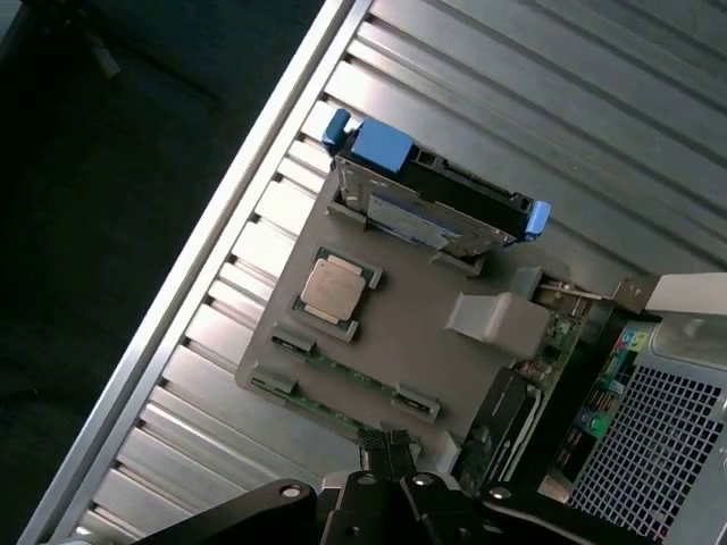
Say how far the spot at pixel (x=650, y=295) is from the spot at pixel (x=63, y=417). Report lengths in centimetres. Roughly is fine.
142 cm
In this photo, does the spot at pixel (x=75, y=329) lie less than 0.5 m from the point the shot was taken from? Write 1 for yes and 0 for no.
0
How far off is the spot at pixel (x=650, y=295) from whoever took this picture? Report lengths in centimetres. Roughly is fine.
32 cm
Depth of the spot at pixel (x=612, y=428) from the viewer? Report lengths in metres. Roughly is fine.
0.31 m
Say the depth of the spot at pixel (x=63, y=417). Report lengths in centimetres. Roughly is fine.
122 cm
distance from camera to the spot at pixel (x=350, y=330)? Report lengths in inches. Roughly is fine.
14 in
